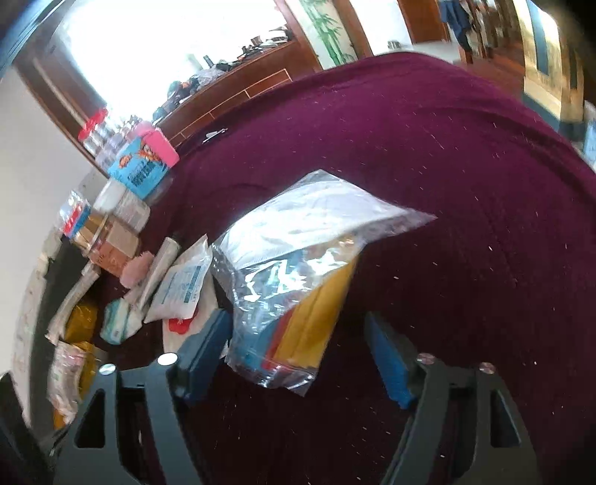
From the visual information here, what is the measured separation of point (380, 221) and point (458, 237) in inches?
2.13

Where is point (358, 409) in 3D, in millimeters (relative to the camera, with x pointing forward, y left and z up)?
(94, -31, -81)

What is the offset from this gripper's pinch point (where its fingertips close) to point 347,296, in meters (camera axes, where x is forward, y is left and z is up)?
(0.003, -0.029, 0.009)

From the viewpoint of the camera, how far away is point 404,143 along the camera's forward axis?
18.2 cm

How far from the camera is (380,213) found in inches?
5.81

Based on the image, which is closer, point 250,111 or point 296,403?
point 296,403

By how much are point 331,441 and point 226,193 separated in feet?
0.868

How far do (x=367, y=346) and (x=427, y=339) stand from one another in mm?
32

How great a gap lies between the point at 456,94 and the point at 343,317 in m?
0.310

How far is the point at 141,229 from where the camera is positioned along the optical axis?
1.127 feet

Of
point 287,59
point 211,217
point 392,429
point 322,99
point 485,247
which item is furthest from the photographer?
point 287,59

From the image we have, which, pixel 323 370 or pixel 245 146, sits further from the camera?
pixel 245 146

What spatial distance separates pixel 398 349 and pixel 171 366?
0.085 meters

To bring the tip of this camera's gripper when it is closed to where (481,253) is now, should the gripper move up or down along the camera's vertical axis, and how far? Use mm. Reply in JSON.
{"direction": "up", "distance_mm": 35}

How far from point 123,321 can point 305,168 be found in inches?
10.46

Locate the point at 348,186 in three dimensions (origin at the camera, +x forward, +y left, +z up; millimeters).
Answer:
(177, -41, 52)

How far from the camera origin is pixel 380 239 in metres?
0.143

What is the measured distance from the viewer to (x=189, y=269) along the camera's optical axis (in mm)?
186

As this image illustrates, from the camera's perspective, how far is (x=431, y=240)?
126 millimetres

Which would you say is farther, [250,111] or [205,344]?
[250,111]

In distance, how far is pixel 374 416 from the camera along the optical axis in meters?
0.088

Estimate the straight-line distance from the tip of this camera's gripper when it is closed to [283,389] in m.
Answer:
0.047

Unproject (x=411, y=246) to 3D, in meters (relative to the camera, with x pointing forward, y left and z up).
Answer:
(0.130, -0.071, 0.003)

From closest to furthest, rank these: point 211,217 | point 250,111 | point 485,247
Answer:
1. point 485,247
2. point 211,217
3. point 250,111

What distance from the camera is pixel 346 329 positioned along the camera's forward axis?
0.121 metres

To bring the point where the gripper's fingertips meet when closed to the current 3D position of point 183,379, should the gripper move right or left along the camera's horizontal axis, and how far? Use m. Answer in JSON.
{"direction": "left", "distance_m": 0.041}

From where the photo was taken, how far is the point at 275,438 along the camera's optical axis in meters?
0.098
